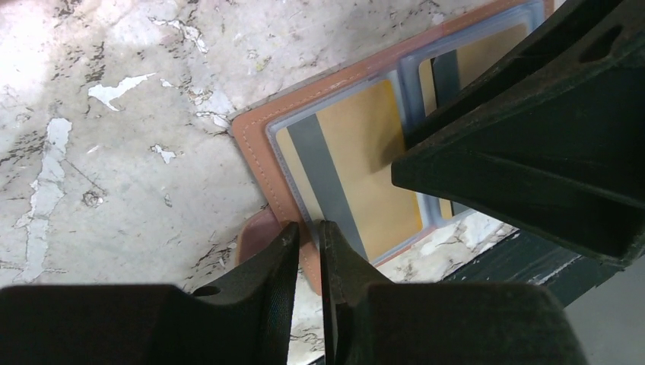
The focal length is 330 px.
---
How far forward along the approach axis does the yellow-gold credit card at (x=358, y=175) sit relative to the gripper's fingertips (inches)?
Approximately 0.7 inches.
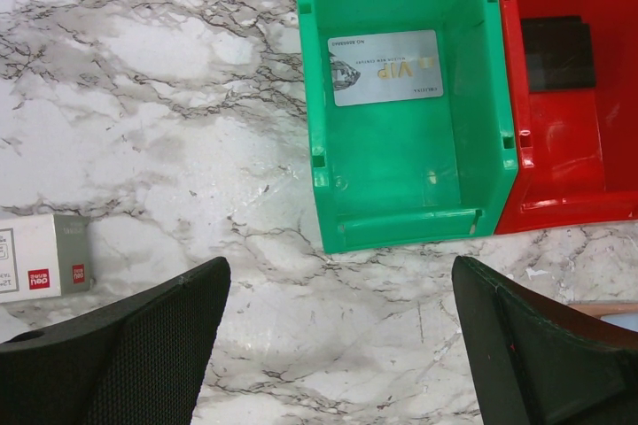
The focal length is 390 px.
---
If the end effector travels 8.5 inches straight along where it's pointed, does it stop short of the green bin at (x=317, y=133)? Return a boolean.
False
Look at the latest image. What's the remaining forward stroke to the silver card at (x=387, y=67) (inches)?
Approximately 7.9 inches.
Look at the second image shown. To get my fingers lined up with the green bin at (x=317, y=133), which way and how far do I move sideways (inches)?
Left by 0.6 inches.
